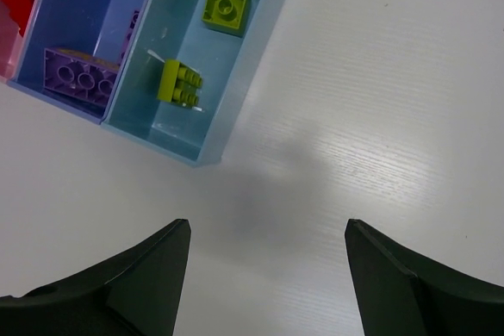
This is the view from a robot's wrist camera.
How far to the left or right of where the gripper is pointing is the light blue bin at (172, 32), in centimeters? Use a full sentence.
The left/right displacement of the light blue bin at (172, 32) relative to the tool tip is 7.7 cm to the left.
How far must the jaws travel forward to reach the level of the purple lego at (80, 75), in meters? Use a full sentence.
Along the gripper's pointing direction, the purple lego at (80, 75) lies ahead of the fingertips by 0.153 m.
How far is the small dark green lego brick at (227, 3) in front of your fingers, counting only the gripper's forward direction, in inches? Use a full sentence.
For the fingertips to be even with the small dark green lego brick at (227, 3), the arm must advance 8.3 in.
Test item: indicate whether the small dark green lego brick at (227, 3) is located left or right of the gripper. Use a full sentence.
In this image, the small dark green lego brick at (227, 3) sits on the gripper's left.
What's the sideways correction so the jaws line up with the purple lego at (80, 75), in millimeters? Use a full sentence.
The side-to-side move that centers the gripper on the purple lego at (80, 75) is 147 mm to the left.
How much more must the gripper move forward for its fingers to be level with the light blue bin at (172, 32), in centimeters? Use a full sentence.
The remaining forward travel before the fingers are even with the light blue bin at (172, 32) is 18.8 cm.
